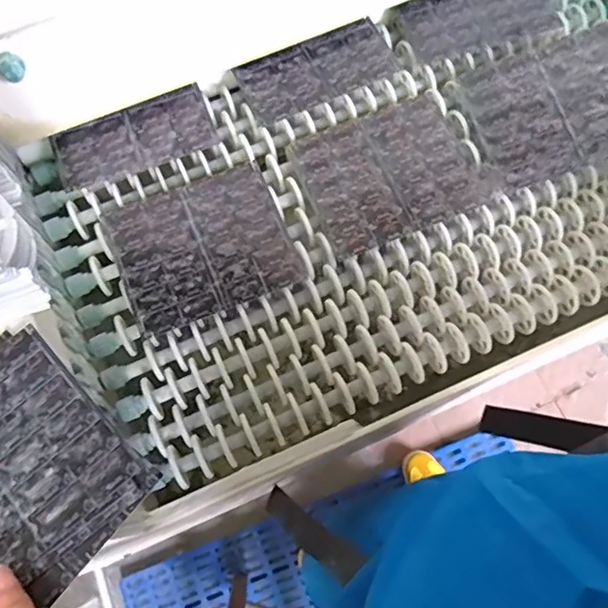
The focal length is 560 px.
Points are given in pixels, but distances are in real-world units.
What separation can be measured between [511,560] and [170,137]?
523 mm

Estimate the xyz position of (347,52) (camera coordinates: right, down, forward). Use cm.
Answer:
(4.8, -27.7, 64.3)

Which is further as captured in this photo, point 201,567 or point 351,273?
point 201,567

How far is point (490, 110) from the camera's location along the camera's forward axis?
0.606 meters

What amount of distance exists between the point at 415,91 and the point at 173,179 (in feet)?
0.929

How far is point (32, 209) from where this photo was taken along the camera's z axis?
0.588 metres

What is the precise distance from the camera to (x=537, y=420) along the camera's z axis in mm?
565

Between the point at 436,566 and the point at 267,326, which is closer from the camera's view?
the point at 436,566

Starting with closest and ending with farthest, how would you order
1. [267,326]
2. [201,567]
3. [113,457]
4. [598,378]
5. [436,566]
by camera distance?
[436,566]
[113,457]
[267,326]
[201,567]
[598,378]

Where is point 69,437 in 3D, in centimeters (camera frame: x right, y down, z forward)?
(-17.0, 9.7, 39.2)

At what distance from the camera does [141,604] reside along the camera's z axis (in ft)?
4.321

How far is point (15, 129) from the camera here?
1.850 feet

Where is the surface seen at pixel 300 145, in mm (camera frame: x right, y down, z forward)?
(-4, -164, 596)

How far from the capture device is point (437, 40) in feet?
2.121

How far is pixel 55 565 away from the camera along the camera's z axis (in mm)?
367

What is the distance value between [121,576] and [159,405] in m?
1.059

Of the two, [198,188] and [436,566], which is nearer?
[436,566]

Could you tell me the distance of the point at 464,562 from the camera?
0.862 ft

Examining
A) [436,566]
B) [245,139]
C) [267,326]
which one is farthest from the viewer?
[245,139]

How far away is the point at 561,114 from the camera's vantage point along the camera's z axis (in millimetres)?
596

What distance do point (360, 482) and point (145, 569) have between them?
586 mm

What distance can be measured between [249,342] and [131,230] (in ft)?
0.543

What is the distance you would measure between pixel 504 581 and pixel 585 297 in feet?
1.341
